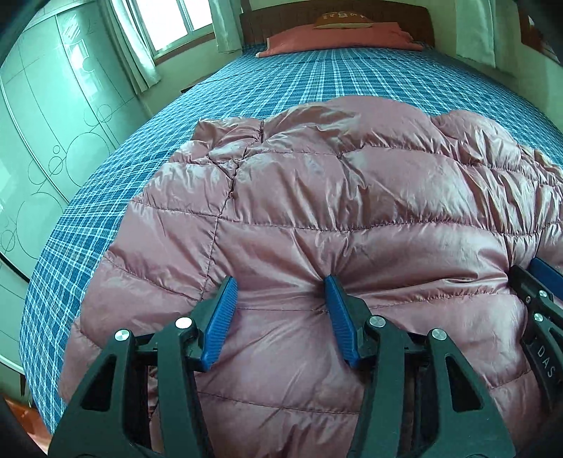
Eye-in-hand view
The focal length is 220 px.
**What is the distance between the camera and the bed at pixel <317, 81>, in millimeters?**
~401 mm

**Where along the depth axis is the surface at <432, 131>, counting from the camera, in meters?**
~0.14 m

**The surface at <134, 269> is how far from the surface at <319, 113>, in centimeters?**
~20 cm

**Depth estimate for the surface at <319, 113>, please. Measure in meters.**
~0.18 m

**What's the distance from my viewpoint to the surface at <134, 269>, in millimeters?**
~116 mm

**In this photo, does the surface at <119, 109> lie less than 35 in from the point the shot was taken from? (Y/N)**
N

